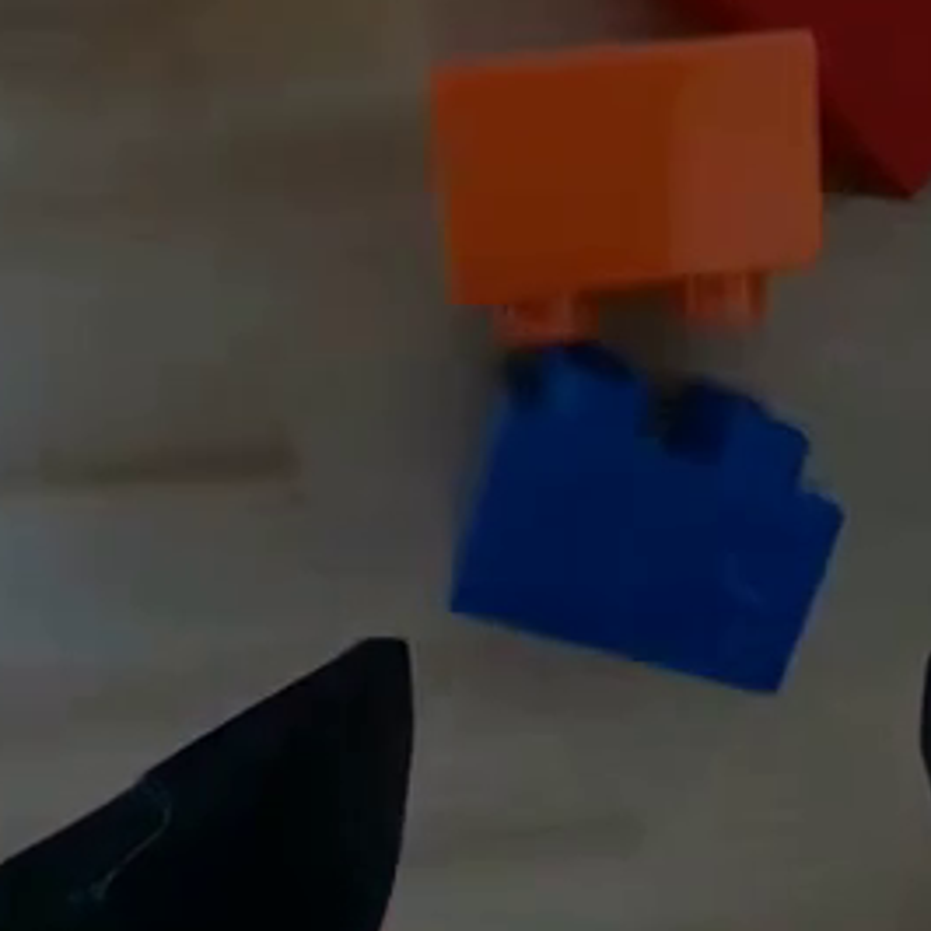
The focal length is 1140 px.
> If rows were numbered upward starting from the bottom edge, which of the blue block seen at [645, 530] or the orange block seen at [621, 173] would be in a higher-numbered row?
the orange block
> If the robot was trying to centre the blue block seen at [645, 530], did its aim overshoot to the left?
yes
